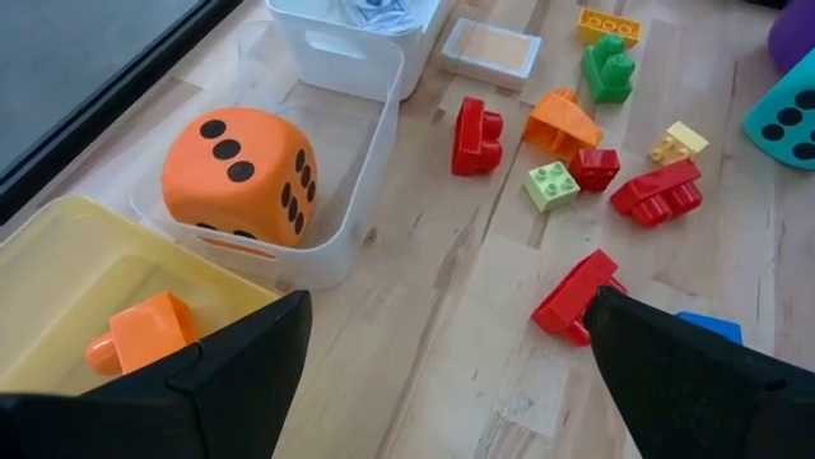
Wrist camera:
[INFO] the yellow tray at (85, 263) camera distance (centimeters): 30.8
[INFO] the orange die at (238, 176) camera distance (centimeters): 25.5
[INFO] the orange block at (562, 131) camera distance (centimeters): 35.3
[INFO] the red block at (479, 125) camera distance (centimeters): 35.1
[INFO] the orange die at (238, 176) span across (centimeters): 9.7
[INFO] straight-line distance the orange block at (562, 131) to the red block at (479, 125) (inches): 2.8
